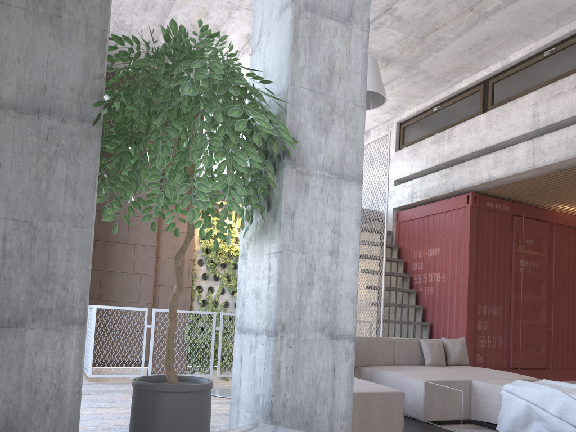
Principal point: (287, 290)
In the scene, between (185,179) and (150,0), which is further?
(150,0)

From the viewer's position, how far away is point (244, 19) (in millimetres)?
6930

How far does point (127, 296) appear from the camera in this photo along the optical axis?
27.9ft

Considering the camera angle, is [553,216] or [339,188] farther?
[553,216]

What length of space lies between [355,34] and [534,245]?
302 inches

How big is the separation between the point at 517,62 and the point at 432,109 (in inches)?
70.4

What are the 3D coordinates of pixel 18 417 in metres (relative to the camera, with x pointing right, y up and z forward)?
(-0.90, -0.42, 1.64)

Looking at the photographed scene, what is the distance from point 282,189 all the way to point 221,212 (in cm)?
36

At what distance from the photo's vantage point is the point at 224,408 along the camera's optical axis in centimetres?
510

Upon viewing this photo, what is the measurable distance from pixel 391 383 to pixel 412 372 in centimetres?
33

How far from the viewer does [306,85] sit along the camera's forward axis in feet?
7.13

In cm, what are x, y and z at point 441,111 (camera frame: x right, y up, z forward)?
(276, 321, 885)

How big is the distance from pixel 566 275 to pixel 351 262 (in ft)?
27.8

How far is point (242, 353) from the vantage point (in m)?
2.39

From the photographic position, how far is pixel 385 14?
666 cm

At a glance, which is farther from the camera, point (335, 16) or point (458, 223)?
point (458, 223)

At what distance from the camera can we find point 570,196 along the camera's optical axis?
8.26 m

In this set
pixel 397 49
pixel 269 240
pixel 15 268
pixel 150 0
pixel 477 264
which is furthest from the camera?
pixel 477 264

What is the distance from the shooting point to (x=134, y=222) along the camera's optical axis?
338 inches

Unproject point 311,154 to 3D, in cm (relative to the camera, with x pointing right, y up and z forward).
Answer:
(11, 60, 217)

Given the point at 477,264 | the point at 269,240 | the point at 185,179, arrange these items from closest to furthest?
1. the point at 185,179
2. the point at 269,240
3. the point at 477,264

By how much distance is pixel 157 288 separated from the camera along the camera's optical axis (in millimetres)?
8850

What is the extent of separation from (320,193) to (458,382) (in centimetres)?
341
